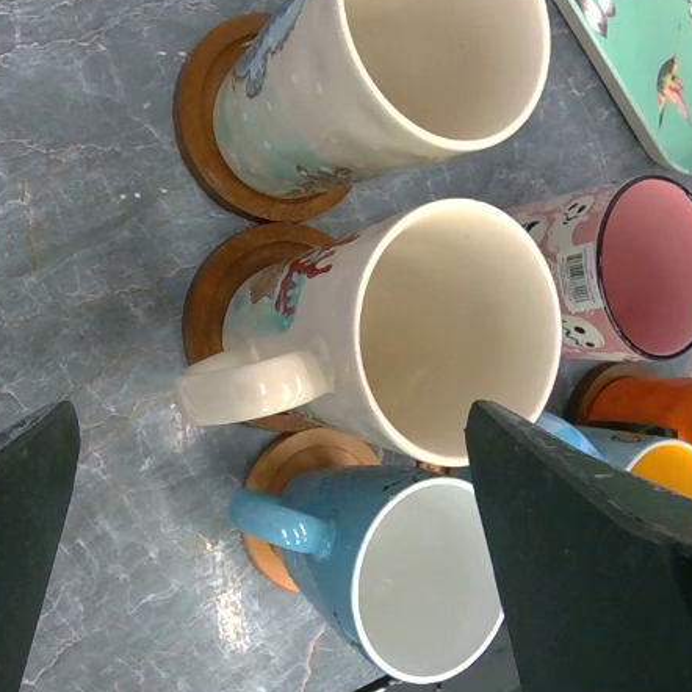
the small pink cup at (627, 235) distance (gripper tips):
0.23 m.
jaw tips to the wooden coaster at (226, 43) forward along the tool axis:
0.25 m.
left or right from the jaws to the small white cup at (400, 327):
Right.
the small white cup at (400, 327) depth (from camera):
0.31 m.
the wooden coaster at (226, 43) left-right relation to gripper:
Left.
